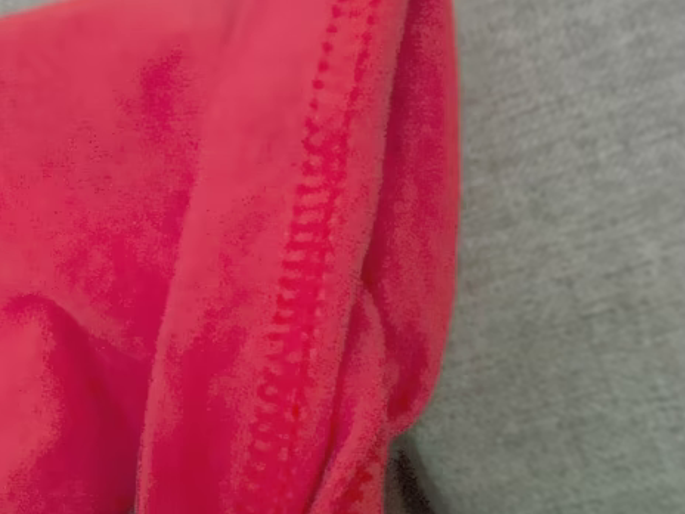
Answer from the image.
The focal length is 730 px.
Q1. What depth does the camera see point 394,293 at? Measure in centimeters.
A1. The range from the camera to point 394,293 is 9 cm.

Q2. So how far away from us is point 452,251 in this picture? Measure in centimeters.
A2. The depth at point 452,251 is 9 cm.

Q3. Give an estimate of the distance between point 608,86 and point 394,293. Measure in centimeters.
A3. Measured point to point, point 608,86 and point 394,293 are 4 cm apart.

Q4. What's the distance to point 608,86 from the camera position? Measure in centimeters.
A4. Relative to the camera, point 608,86 sits at a depth of 10 cm.

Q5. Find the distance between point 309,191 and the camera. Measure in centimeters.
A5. Looking through the camera, point 309,191 is about 8 cm away.

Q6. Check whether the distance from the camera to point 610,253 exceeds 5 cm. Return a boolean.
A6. true

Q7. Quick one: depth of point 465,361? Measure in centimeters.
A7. The distance between the lens and point 465,361 is 9 cm.

